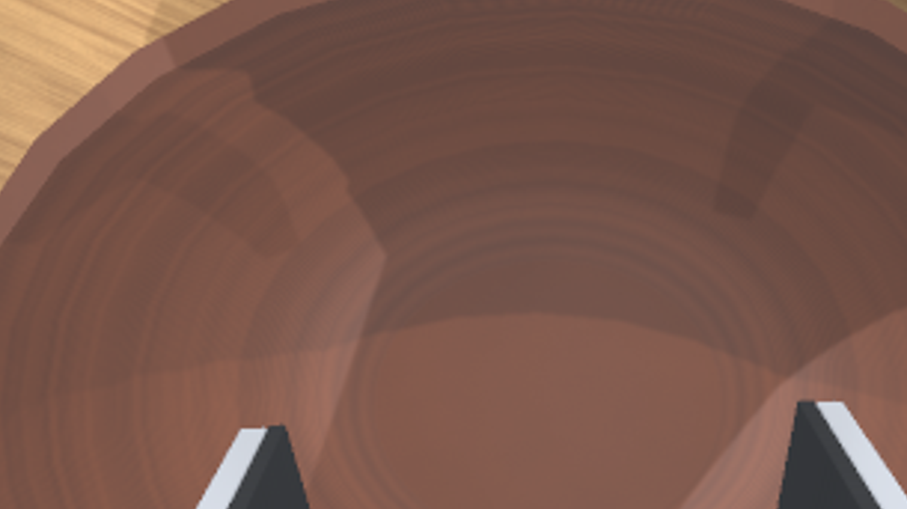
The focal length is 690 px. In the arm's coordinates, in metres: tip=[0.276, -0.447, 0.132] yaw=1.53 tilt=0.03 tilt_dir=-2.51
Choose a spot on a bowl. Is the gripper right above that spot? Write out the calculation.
Bowl: at (545, 370)
Where the gripper would land: (542, 322)
Gap right in the image ~ -0.001 m
Gap up in the image ~ -0.011 m
Image right, in the arm's axes = (cos(yaw), sin(yaw)) = (cos(1.53), sin(1.53)) = (0.041, 0.999)
Image up, in the arm's axes = (-sin(yaw), cos(yaw)) = (-0.999, 0.041)
Move = gap right * image right + gap up * image up = -0.001 * (0.041, 0.999) + (-0.011) * (-0.999, 0.041) = (0.011, -0.001) m
New position = tip + move = (0.276, -0.447) + (0.011, -0.001) = (0.287, -0.448) m
Distance to move = sqrt(0.011**2 + (-0.001)**2) = 0.011 m
Lined up (within 0.02 m)? 0.011 < 0.02, so yes
